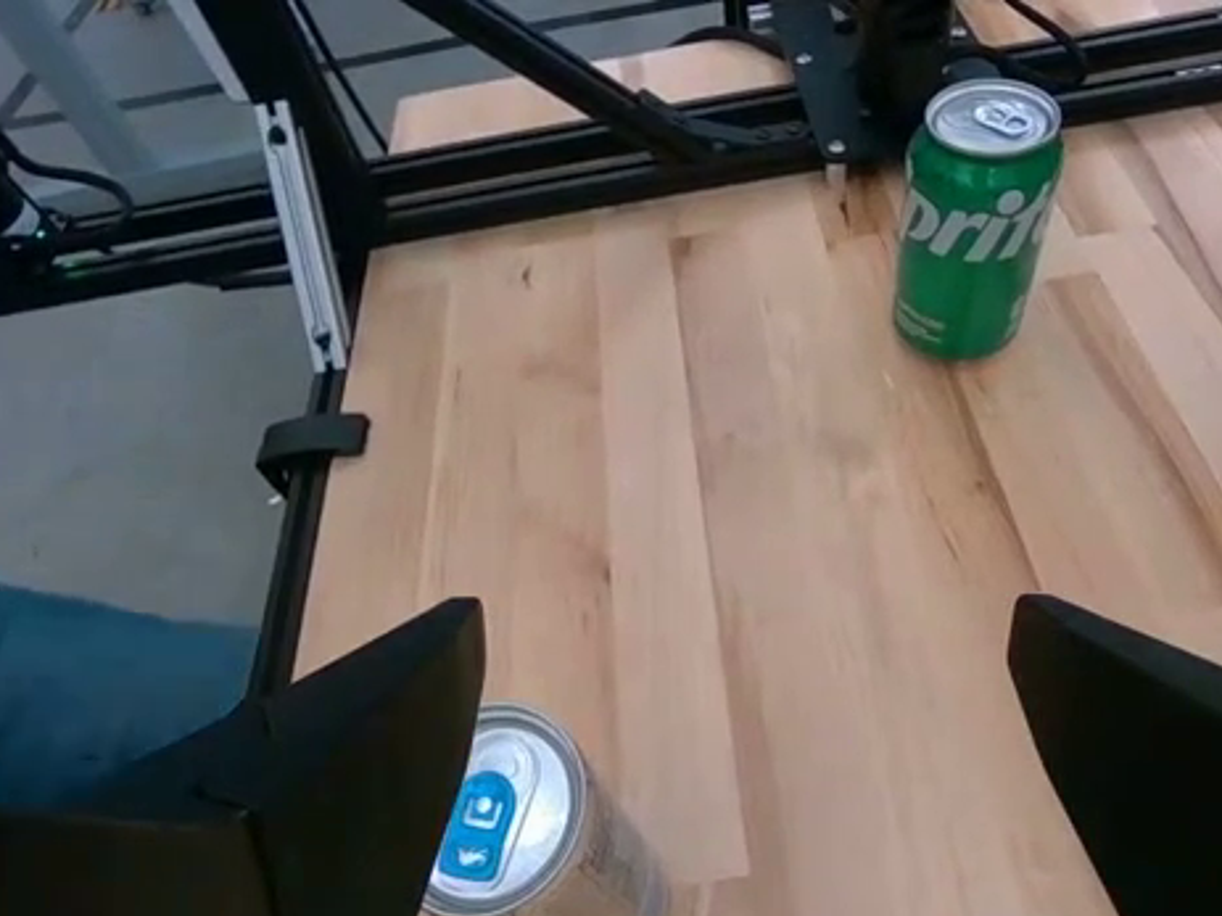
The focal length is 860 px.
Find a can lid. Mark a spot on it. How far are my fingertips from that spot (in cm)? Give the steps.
Where the fingertips would meet: pixel (759, 627), depth ≈ 10.9 cm
Can lid: pixel (991, 117), depth ≈ 35.7 cm
Ahead = object depth − fingertip depth = 35.7 − 10.9 = 24.8 cm
Right of the fingertips ≈ 12.2 cm
Down from the fingertips ≈ -17.1 cm
Straight-line distance = √(ahead² + right² + down²) = √(24.8² + 12.2² + (-17.1)²) = 32.5 cm
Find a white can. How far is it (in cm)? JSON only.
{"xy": [545, 872], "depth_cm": 19.9}
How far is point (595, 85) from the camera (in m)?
0.50
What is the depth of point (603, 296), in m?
0.51
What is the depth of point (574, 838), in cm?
20.3
